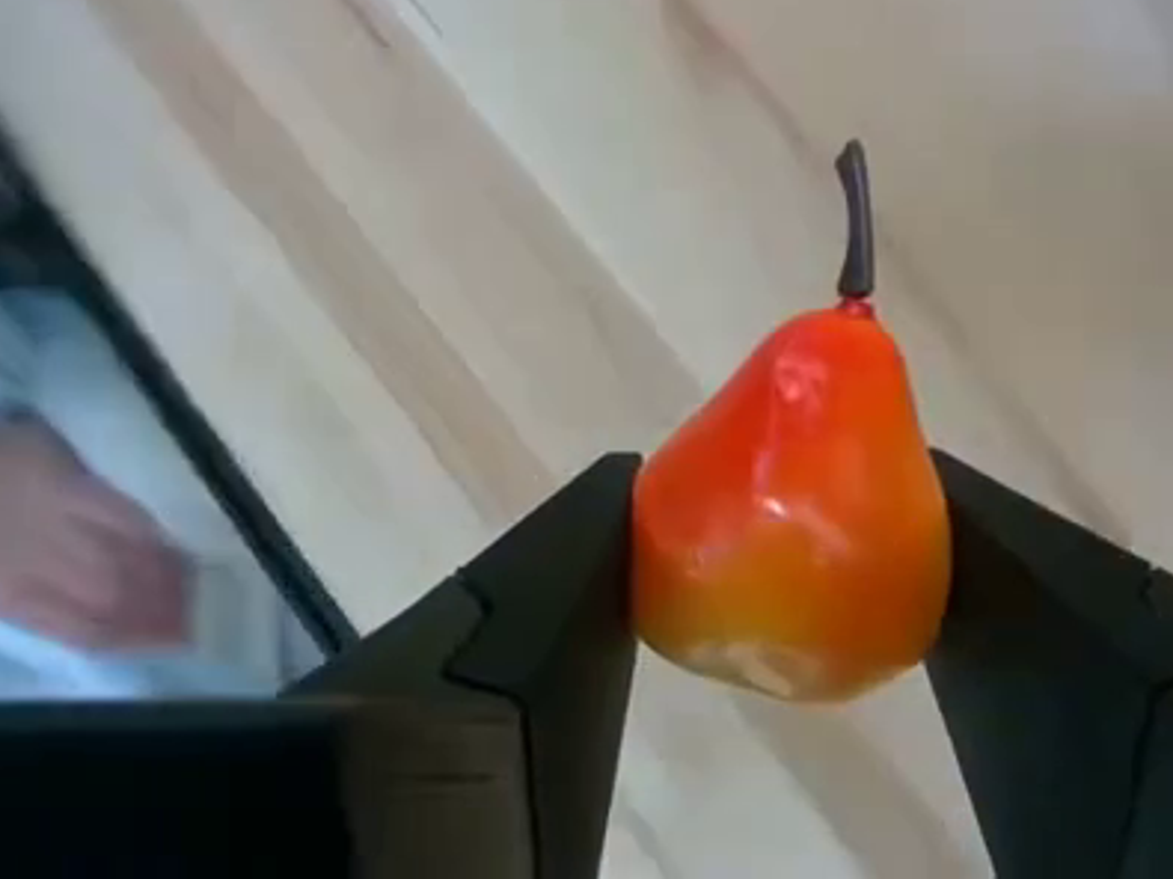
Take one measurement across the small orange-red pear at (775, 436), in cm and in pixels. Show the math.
Physical size ≈ 2.6 cm
Opposite edges: (639, 469), (914, 404)
Apparent size = √((914 - 639)² + (469 - 404)²) = 283 px
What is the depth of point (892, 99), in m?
0.133
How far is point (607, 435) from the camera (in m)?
0.180
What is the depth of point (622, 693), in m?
0.092
